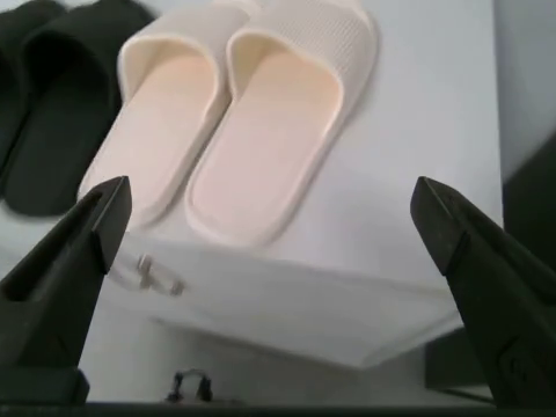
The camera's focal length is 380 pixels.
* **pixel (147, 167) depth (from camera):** 30.6 cm
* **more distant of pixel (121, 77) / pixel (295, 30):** pixel (121, 77)
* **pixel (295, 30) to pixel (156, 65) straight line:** 12.5 cm
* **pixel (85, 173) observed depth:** 32.0 cm
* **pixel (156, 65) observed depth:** 32.0 cm
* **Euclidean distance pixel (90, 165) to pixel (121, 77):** 8.3 cm
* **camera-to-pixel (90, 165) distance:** 31.8 cm
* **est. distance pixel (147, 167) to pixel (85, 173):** 6.3 cm
